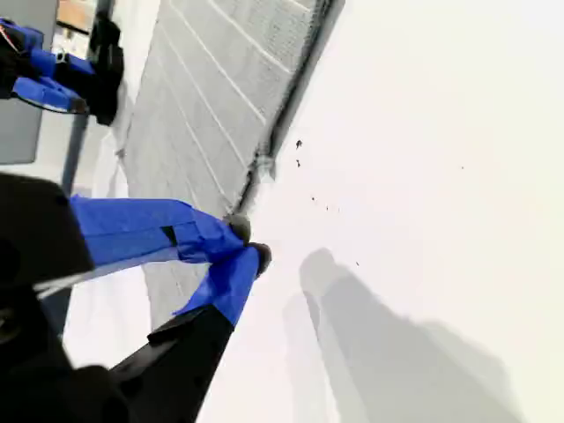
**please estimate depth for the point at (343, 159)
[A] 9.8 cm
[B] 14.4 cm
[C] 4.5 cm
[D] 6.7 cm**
B

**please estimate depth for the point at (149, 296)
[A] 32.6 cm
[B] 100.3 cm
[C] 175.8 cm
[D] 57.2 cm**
A

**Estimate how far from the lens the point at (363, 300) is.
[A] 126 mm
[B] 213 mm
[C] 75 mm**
A

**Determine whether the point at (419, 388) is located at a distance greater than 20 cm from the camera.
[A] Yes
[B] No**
B

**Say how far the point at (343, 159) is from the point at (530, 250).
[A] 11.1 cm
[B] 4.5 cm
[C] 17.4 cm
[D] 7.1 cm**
D

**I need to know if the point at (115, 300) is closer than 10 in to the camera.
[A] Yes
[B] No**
B

